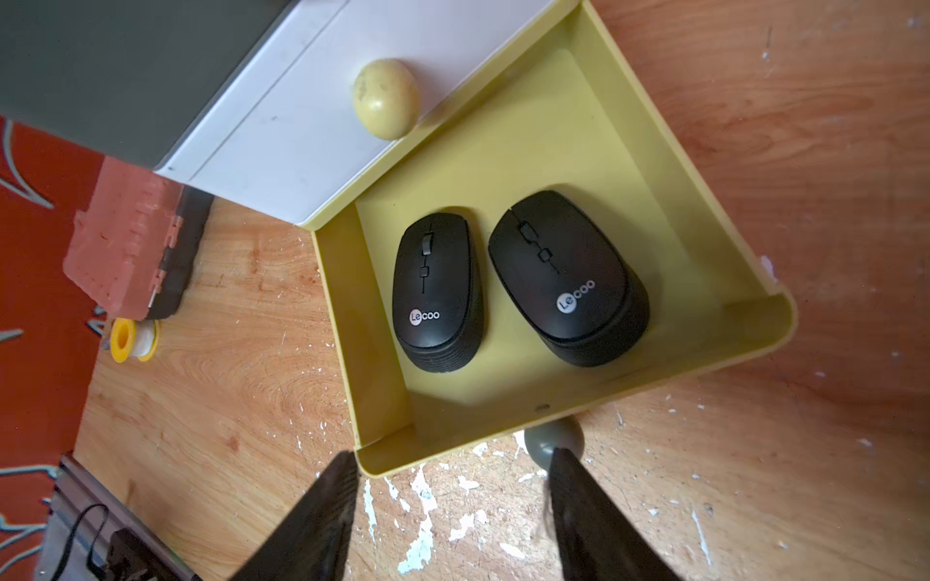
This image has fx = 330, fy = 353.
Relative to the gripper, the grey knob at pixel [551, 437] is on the right.
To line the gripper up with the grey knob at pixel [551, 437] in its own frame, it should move 4.4 centimeters to the right and 4.2 centimeters down.
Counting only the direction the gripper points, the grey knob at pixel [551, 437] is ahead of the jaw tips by 4.6 centimeters.
